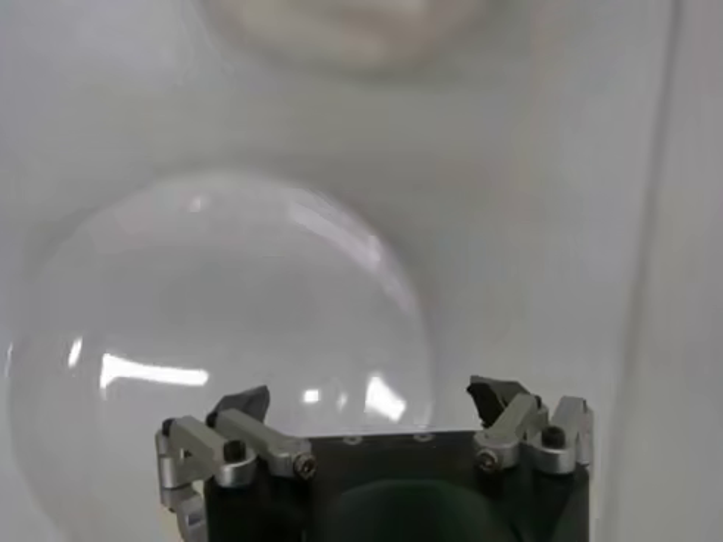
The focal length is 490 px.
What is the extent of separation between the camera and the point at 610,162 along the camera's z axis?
481mm

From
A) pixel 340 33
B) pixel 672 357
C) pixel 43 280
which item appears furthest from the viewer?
pixel 672 357

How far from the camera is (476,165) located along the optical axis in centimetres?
44.8

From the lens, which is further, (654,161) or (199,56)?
(654,161)

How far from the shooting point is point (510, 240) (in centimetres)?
45.5

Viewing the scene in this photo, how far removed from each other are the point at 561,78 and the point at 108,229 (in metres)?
0.425

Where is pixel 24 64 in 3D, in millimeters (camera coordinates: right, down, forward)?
(-249, -153, 349)

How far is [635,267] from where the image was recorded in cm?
48.4

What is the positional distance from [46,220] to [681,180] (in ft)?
1.857

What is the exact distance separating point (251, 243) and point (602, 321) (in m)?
0.342

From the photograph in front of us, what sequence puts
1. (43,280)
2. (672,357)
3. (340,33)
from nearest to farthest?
(43,280)
(340,33)
(672,357)

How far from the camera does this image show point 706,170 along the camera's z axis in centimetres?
48.9

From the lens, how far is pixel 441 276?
1.430ft

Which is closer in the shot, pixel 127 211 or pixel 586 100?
pixel 127 211

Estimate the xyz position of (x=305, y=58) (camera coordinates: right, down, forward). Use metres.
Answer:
(-0.046, -0.175, 0.400)

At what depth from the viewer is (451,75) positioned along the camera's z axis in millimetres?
444

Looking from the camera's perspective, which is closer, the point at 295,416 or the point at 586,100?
the point at 295,416

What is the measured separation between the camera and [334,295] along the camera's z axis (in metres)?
0.398

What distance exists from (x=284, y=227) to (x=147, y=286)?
114 millimetres

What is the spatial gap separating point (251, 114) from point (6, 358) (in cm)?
26.1

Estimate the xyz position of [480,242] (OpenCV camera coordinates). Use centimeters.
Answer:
(10.9, -2.6, 44.8)

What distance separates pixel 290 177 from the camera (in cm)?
40.1

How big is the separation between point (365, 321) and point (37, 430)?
10.25 inches
